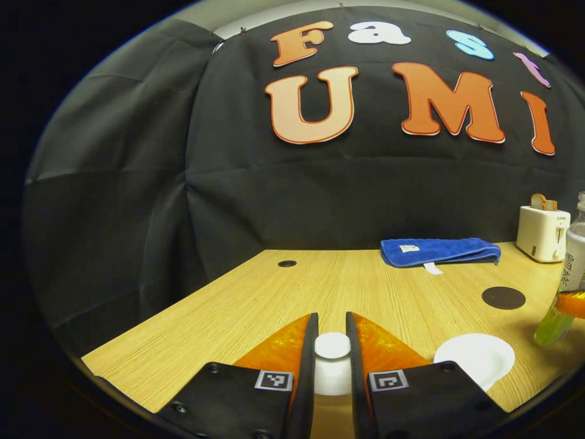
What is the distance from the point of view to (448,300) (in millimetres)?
272

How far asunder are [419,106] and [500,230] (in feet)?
1.832

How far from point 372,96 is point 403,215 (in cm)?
45.4

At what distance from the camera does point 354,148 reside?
0.586m

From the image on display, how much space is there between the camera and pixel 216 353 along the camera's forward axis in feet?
0.702

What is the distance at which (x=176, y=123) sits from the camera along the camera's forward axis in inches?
23.46

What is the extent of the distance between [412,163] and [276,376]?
0.656 m

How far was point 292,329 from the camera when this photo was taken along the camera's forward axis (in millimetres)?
119

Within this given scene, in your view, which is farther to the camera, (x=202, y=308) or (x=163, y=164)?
(x=163, y=164)

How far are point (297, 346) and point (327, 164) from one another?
60.5cm

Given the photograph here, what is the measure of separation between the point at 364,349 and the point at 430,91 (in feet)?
2.457

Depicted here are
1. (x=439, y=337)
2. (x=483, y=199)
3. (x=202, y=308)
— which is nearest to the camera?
(x=439, y=337)

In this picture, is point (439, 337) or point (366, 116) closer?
point (439, 337)

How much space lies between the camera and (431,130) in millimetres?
475

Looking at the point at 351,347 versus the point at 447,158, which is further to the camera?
the point at 447,158

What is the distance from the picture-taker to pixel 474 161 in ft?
1.441

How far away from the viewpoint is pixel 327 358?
0.087 meters

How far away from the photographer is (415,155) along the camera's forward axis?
521mm

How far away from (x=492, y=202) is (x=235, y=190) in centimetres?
87.4

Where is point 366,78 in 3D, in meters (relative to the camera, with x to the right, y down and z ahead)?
(0.212, -0.537, 0.504)

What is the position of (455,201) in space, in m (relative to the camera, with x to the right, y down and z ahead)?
(0.502, -0.072, 0.497)

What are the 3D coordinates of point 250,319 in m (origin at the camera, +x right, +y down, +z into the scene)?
(-0.080, 0.192, 0.315)

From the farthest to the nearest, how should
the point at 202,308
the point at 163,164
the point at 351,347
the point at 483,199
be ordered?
the point at 163,164 → the point at 483,199 → the point at 202,308 → the point at 351,347
